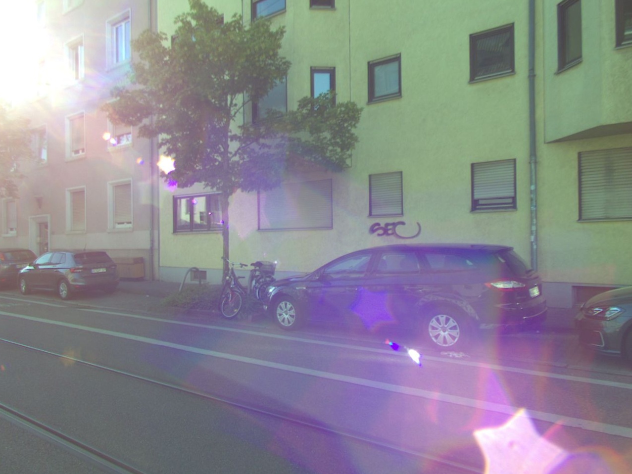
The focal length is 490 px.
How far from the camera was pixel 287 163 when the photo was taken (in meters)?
10.8

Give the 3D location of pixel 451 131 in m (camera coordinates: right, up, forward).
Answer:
(2.91, 2.25, 11.35)

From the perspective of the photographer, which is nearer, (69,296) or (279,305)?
(279,305)

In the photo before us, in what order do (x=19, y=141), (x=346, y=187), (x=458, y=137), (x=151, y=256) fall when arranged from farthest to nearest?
(x=19, y=141) → (x=151, y=256) → (x=346, y=187) → (x=458, y=137)

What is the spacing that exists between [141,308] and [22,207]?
50.1 feet

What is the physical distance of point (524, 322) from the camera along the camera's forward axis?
6960 millimetres

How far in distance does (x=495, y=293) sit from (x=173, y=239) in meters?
11.9

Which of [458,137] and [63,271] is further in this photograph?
[63,271]

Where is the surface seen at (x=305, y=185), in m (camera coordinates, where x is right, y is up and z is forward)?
(-0.32, 1.35, 13.55)

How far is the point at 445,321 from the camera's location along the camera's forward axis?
7281 mm

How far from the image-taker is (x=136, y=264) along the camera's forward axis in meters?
16.9

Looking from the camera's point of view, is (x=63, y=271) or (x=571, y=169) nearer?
(x=571, y=169)

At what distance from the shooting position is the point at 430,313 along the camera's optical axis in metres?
7.60

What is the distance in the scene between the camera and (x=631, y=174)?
32.0 ft

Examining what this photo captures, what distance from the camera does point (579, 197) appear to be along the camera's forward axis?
10092 millimetres

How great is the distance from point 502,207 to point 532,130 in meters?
1.56

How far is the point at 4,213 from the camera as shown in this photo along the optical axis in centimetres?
2414

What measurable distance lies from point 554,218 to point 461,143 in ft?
7.73

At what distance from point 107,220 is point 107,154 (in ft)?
8.44

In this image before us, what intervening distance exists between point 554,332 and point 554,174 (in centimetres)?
334

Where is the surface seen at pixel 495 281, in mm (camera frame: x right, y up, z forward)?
(2371, -581, 7046)

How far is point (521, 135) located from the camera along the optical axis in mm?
10628

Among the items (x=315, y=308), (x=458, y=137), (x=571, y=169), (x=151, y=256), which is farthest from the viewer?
(x=151, y=256)
